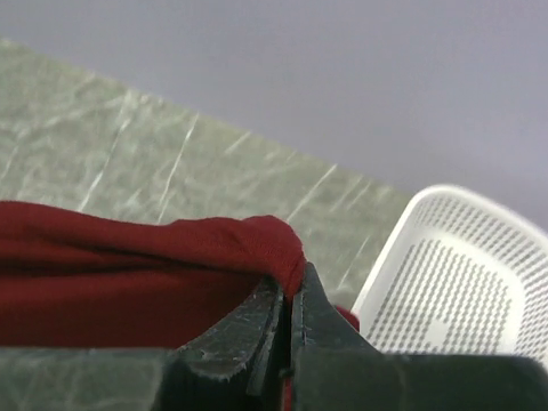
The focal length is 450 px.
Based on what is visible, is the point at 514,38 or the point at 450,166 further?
the point at 450,166

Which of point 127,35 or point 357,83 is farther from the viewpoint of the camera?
point 127,35

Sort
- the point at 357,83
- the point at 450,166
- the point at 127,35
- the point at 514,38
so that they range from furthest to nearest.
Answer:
the point at 127,35, the point at 450,166, the point at 357,83, the point at 514,38

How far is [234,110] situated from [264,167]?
0.339 ft

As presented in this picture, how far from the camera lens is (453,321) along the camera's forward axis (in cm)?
60.2

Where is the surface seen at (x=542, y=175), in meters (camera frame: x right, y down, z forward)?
(0.363, -0.041, 0.578)

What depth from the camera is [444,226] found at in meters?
0.65

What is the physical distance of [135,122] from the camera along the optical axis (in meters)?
0.74

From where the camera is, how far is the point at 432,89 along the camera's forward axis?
54.6cm

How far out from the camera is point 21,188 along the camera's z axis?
25.82 inches

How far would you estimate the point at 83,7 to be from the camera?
679 millimetres

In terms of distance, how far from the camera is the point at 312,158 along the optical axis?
732mm

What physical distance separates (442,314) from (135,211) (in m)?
0.46

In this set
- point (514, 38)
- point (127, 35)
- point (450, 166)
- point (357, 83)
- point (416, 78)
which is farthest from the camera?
point (127, 35)

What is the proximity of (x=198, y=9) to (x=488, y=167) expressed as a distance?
1.461 ft

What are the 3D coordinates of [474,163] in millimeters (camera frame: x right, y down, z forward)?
(282, -59, 612)

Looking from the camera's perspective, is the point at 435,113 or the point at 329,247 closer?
the point at 435,113

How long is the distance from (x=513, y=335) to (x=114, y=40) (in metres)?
0.73

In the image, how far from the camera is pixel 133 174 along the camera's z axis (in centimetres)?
68.5

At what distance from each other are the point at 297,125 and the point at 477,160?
0.27 meters

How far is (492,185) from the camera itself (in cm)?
63.1

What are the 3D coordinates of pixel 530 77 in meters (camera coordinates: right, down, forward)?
(0.285, -0.143, 0.478)

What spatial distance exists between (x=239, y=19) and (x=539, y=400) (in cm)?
61.1
